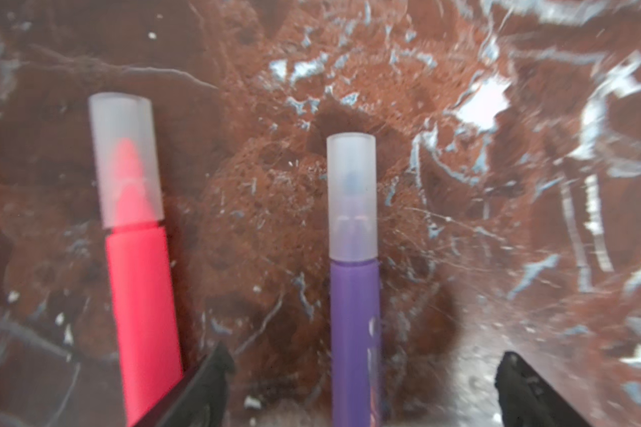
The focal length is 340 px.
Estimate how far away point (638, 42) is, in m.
0.122
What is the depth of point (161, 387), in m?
0.096
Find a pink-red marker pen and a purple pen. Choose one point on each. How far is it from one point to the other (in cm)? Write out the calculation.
Pink-red marker pen: pixel (123, 134), depth ≈ 9.9 cm
Purple pen: pixel (351, 149), depth ≈ 10.3 cm
Difference in the image plane ≈ 6.6 cm
Depth difference = 10.3 - 9.9 = 0.4 cm
Distance = sqrt(difference in the image plane^2 + depth difference^2) = sqrt(6.6^2 + 0.4^2) = 6.6 cm
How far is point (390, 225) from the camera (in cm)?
11.4
